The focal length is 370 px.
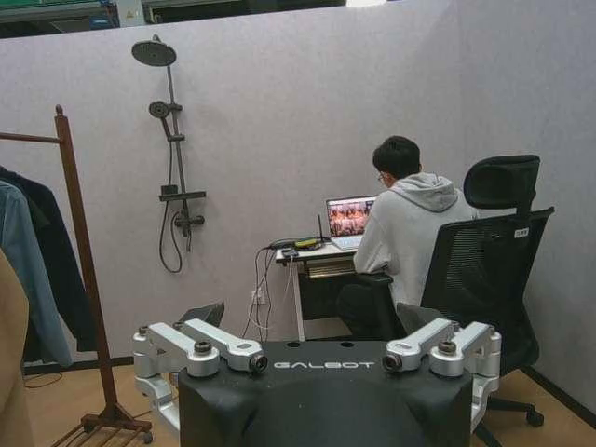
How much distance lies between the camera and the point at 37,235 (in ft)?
3.927

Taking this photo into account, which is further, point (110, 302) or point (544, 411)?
point (110, 302)

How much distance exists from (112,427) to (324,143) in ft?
6.273

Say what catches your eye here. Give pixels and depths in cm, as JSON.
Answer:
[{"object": "dark wooden rack", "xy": [87, 251], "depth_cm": 159.9}]

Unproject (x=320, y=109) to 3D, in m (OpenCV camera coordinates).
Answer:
(0.157, -0.733, 2.299)

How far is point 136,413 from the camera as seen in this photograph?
1.911m

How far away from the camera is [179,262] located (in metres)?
2.389

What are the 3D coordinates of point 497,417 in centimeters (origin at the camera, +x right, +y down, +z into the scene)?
(90.1, 85.7, 162.9)

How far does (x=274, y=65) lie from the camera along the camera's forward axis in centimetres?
226.9

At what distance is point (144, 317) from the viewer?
2.424 meters

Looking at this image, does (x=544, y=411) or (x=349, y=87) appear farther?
(x=349, y=87)

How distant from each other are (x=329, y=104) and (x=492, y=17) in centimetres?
96.3

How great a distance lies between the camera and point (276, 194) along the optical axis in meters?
2.354

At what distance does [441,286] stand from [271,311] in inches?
55.58

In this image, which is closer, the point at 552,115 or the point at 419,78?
the point at 552,115

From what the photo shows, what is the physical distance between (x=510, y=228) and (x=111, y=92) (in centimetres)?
231.4

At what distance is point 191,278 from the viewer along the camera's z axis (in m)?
2.408

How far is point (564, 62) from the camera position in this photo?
1.466m
